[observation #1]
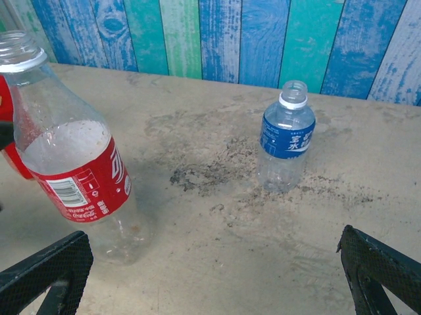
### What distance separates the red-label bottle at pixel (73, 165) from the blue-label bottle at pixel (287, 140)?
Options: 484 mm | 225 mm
225 mm

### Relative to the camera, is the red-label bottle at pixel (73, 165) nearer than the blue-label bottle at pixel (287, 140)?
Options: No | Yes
Yes

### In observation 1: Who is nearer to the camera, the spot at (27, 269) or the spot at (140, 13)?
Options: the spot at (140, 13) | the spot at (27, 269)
the spot at (27, 269)

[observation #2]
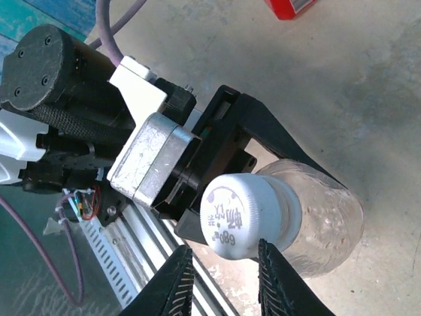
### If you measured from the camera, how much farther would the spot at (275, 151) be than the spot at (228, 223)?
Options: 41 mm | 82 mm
82 mm

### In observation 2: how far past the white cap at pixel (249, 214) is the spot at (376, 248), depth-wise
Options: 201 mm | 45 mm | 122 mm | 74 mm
201 mm

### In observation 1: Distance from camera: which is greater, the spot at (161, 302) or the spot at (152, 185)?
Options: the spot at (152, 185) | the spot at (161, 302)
the spot at (152, 185)

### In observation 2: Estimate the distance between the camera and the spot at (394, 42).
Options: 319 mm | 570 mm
319 mm

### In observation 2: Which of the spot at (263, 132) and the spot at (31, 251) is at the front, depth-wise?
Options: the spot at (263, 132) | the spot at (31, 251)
the spot at (263, 132)

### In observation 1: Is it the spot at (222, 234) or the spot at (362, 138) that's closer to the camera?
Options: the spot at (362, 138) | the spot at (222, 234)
the spot at (222, 234)

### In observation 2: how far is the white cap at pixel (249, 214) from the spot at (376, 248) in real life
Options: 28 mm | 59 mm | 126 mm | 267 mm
267 mm

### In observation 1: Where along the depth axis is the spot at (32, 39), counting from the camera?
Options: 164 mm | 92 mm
164 mm

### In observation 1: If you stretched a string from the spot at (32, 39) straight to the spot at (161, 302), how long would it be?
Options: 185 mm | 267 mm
267 mm

